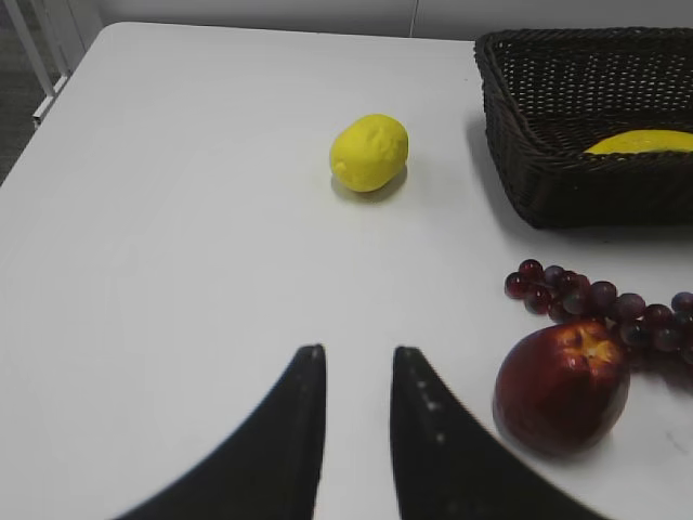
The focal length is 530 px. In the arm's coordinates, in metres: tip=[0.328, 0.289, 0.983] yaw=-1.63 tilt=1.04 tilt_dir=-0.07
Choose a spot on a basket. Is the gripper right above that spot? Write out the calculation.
Basket: at (543, 184)
Where the gripper would land: below the image
Error right in the image ≈ 0.137 m
Error up in the image ≈ 0.223 m
Image right, in the arm's axes = (cos(yaw), sin(yaw)) = (cos(-1.63), sin(-1.63)) = (-0.059, -0.998)
Image up, in the arm's axes = (-sin(yaw), cos(yaw)) = (0.998, -0.059)
Move = error right × image right + error up × image up = 0.137 × (-0.059, -0.998) + 0.223 × (0.998, -0.059) = (0.214, -0.150) m
New position = tip + move = (0.328, 0.289) + (0.214, -0.150) = (0.542, 0.139) m
Distance to move = √(0.214² + (-0.150)²) = 0.261 m
Lined up (within 0.02 m)? 0.261 ≥ 0.02, so no
